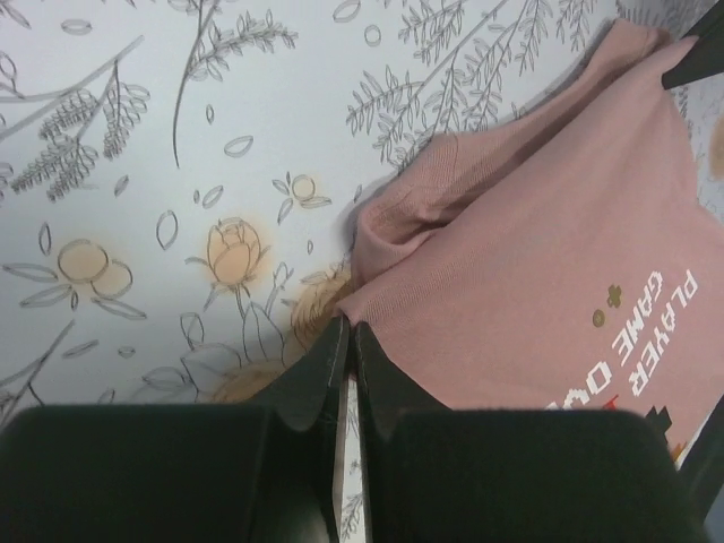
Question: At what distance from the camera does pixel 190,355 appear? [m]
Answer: About 0.128m from the camera.

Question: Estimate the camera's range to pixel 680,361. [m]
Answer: It's roughly 0.227m from the lens.

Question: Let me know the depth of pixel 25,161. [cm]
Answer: Looks like 10.0cm.

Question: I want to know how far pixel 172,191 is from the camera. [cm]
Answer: The depth is 11.8cm.

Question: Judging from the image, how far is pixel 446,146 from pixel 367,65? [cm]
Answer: 4.1cm or so.

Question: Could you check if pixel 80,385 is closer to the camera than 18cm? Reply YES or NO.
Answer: YES.

